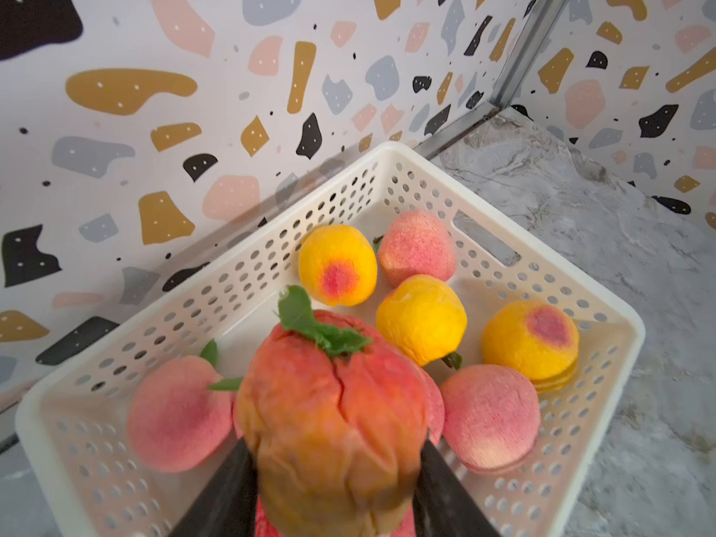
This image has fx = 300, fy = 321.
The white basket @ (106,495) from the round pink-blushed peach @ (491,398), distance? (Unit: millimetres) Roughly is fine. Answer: 241 mm.
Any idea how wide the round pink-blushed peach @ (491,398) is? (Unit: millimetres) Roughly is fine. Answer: 61 mm.
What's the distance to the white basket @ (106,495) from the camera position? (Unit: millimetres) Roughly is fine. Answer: 173 mm.
